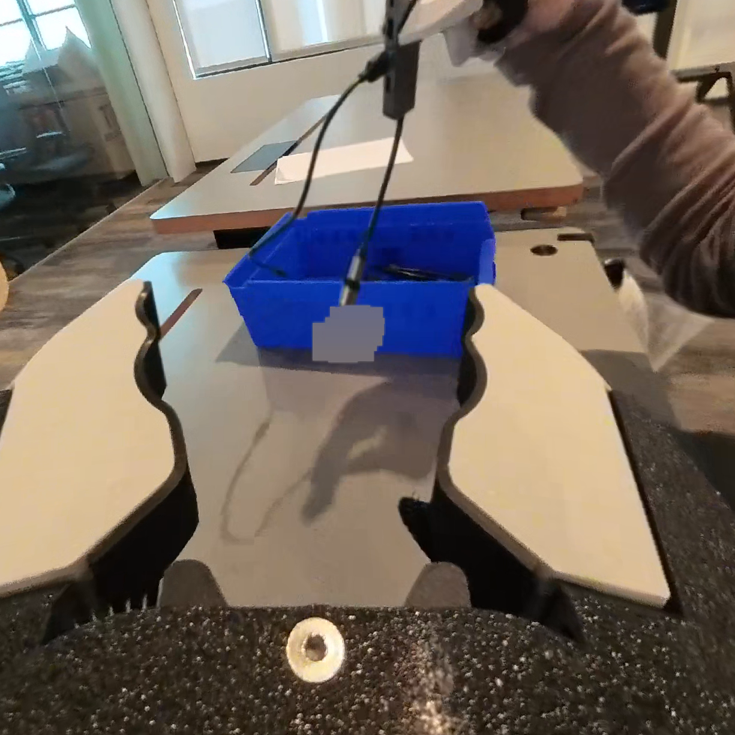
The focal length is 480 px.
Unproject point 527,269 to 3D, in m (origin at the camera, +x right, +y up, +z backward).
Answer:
(0.212, 0.139, -0.679)

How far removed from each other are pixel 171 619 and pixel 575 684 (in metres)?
0.040

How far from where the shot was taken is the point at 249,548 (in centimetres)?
39.0

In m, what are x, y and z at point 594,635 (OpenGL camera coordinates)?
(0.024, -0.029, -0.060)

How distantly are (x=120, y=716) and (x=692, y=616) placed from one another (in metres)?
0.062

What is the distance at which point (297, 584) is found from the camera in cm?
36.5

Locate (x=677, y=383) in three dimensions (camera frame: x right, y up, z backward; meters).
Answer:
(0.851, -0.031, -1.478)

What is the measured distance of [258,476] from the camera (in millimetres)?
446

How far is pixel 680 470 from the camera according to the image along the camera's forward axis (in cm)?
8.0

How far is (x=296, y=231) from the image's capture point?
2.302 ft

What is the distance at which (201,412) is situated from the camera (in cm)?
52.2

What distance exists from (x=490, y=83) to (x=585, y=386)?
1709 mm

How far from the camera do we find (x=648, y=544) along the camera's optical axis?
69 mm

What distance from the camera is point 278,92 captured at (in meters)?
3.816

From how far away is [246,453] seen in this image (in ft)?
1.539
